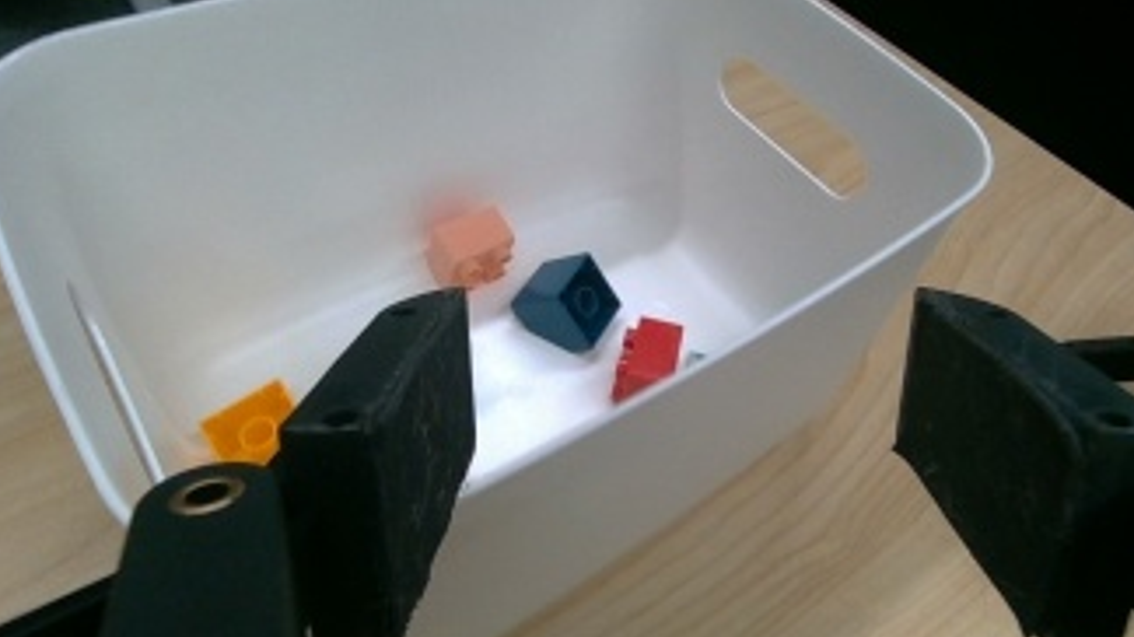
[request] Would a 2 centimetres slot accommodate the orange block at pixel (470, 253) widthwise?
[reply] no
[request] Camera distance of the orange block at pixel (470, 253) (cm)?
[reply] 33.1 centimetres
